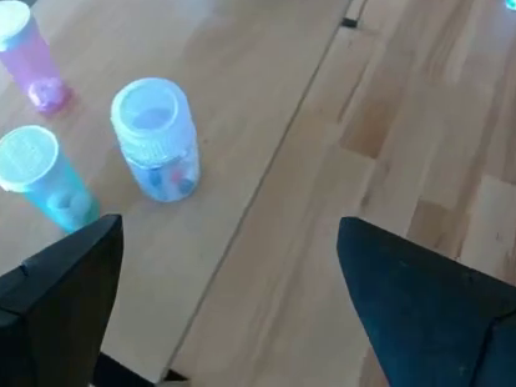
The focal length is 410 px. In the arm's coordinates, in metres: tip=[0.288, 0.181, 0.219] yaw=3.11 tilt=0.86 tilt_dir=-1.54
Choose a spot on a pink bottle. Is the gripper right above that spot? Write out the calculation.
Pink bottle: at (6, 30)
Spot straight below the gripper: (237, 337)
Gap right in the picture ≈ -0.101 m
Gap up in the picture ≈ 0.106 m
Picture right, in the arm's axes = (cos(yaw), sin(yaw)) = (cos(3.11), sin(3.11)) = (-1.000, 0.032)
Picture up, in the arm's axes = (-sin(yaw), cos(yaw)) = (-0.032, -1.000)
Move = gap right · picture right + gap up · picture up = -0.101 · (-1.000, 0.032) + 0.106 · (-0.032, -1.000) = (0.098, -0.109) m
New position = tip + move = (0.288, 0.181) + (0.098, -0.109) = (0.386, 0.072) m
Distance to move = √(0.098² + (-0.109)²) = 0.147 m
Lined up (within 0.02 m)? 0.147 ≥ 0.02, so no
